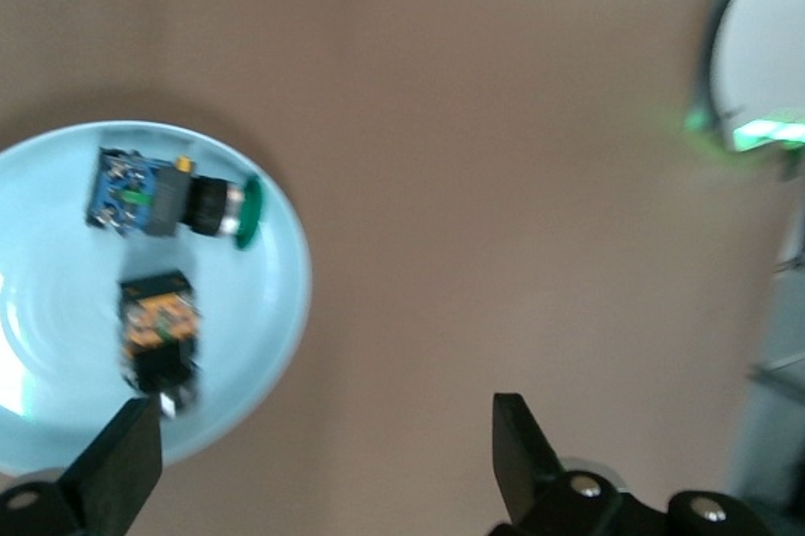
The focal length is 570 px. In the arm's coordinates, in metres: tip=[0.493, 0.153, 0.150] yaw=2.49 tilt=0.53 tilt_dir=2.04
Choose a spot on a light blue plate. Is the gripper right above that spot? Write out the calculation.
Light blue plate: pixel (6, 282)
Where the gripper would land: (204, 231)
Gap right in the picture ≈ -0.093 m
Gap up in the picture ≈ -0.007 m
Picture right, in the arm's axes = (cos(yaw), sin(yaw)) = (cos(2.49), sin(2.49)) = (-0.795, 0.606)
Picture up, in the arm's axes = (-sin(yaw), cos(yaw)) = (-0.606, -0.795)
Move = gap right * picture right + gap up * picture up = -0.093 * (-0.795, 0.606) + (-0.007) * (-0.606, -0.795) = (0.078, -0.051) m
Target = tip + move = (0.493, 0.153) + (0.078, -0.051) = (0.571, 0.102) m
Distance to move = sqrt(0.078^2 + (-0.051)^2) = 0.093 m
Lined up (within 0.02 m)? 0.093 >= 0.02, so no
